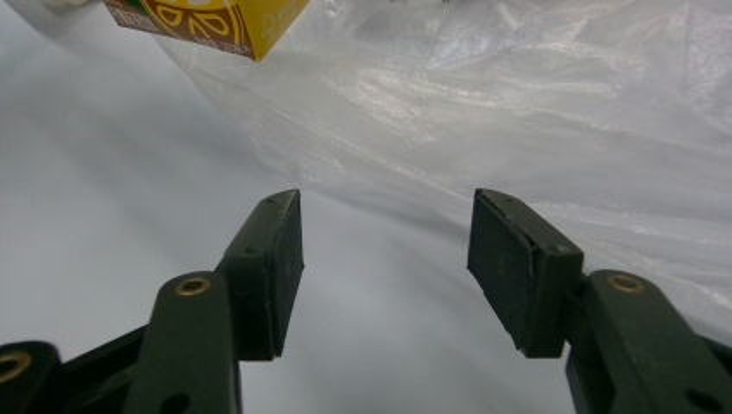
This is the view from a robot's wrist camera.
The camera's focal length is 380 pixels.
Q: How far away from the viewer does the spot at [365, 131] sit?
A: Around 186 millimeters.
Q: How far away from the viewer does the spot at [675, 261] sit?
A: Around 129 millimeters.
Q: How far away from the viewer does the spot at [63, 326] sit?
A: Around 181 millimeters.
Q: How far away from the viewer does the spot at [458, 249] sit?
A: Around 151 millimeters.
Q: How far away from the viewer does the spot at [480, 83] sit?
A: Around 180 millimeters.
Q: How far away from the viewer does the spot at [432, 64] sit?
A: Around 194 millimeters.
